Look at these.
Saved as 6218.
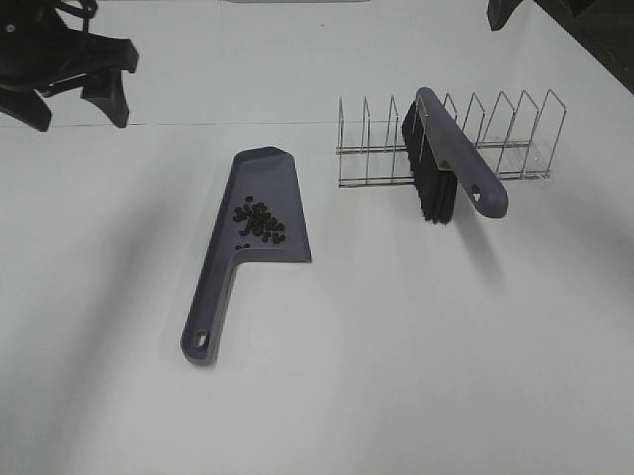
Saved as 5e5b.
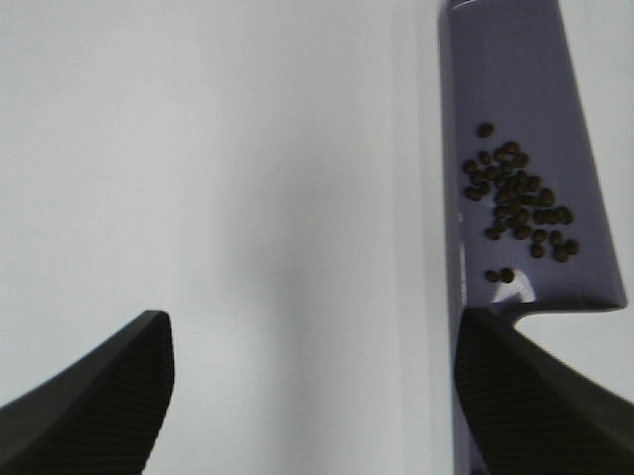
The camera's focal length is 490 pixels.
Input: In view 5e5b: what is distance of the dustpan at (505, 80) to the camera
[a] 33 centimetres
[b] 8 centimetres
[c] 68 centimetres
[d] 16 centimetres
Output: a
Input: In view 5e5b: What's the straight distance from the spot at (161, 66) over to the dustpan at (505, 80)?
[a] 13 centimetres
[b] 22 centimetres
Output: b
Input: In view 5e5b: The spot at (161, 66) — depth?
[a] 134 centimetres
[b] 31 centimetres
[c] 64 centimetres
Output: b
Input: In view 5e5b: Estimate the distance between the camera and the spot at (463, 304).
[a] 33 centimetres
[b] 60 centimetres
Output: a
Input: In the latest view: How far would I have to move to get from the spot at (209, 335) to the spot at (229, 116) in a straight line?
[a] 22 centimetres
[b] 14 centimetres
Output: b
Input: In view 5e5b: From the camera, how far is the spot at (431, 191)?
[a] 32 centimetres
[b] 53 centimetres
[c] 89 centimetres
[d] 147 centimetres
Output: a
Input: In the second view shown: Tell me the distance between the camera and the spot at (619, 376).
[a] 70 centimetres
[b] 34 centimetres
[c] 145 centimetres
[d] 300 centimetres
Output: b
